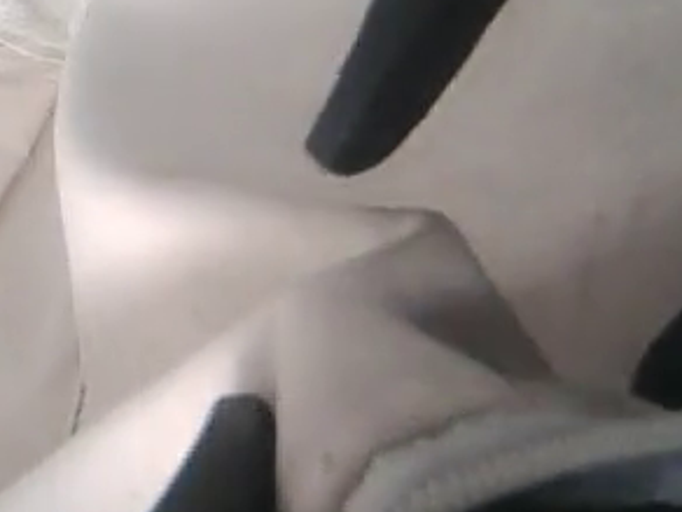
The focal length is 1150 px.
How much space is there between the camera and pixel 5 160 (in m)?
0.369

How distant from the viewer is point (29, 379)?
0.350 m

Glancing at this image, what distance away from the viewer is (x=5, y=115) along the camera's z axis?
372 mm

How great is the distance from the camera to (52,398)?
1.144 ft

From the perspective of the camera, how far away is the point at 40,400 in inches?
13.71

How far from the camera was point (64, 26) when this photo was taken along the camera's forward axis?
36.9 centimetres

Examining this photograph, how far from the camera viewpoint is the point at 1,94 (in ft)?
1.220

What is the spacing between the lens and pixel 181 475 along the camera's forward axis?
0.325ft
